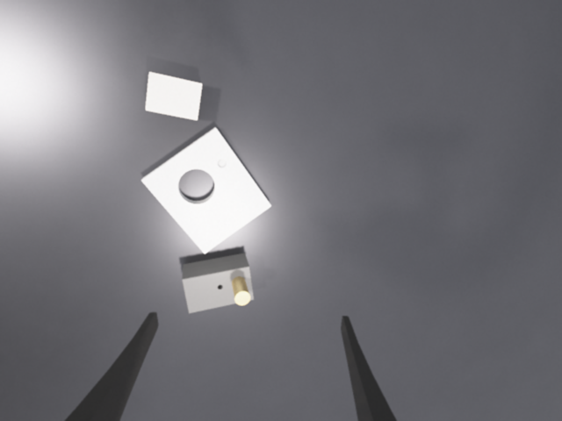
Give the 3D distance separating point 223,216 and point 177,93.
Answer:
4.6 in
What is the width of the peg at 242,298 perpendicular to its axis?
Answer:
0.5 in
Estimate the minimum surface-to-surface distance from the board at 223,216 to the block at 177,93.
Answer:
0.6 in
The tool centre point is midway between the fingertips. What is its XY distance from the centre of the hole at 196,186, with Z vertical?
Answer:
0.8 in
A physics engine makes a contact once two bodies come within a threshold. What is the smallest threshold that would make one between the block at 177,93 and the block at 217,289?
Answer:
5.5 in
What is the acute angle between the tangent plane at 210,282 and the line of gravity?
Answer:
90 deg
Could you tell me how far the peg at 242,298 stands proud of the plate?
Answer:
1.2 in
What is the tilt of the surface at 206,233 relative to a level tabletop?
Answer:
0 deg
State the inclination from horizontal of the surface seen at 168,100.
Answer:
0 deg
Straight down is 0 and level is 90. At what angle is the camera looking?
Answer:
21 deg
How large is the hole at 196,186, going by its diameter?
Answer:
1.3 in
